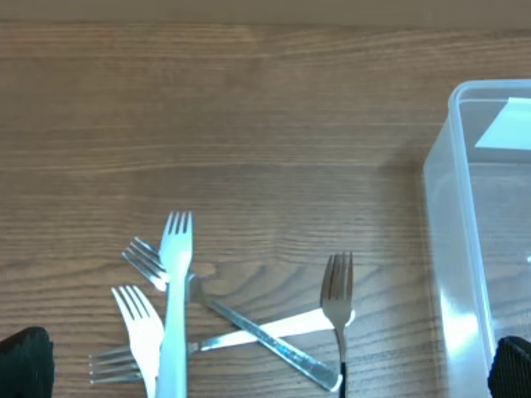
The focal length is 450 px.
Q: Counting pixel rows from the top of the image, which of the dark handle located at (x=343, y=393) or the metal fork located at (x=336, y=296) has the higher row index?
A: The dark handle.
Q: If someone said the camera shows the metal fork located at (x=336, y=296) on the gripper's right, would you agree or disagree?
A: Agree.
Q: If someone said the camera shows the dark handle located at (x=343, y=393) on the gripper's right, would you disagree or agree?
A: Agree.
